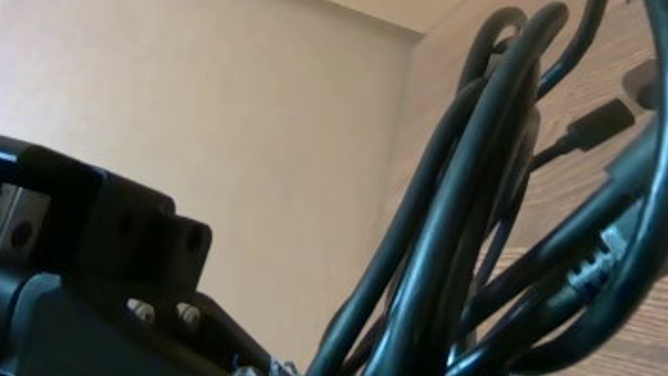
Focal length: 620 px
| point x=320, y=21 camera depth | 42.4 inches |
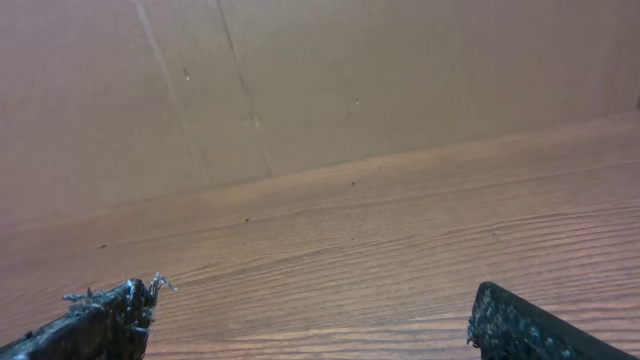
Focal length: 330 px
| point x=581, y=149 camera depth | 18.8 inches |
